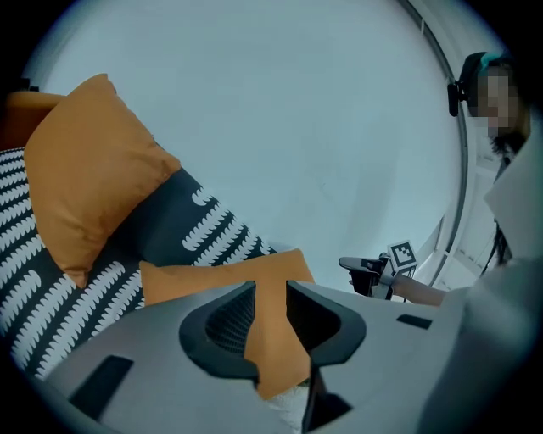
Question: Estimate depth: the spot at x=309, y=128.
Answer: 0.354 m

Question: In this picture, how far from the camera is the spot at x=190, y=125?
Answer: 0.297 m

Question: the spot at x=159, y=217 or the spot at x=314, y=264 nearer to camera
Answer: The spot at x=159, y=217

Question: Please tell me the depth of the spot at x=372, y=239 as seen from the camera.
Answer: 0.589 m

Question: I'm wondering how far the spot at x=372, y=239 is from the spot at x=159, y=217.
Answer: 0.912 m

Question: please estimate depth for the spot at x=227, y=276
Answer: 0.276 m

